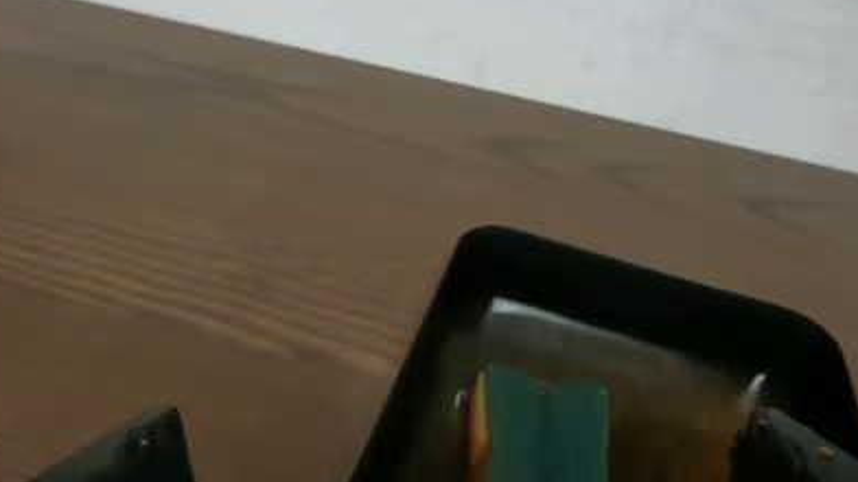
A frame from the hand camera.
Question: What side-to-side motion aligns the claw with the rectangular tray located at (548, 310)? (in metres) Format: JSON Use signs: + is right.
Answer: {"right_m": 0.044}

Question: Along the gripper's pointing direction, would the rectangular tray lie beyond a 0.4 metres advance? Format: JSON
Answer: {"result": false}

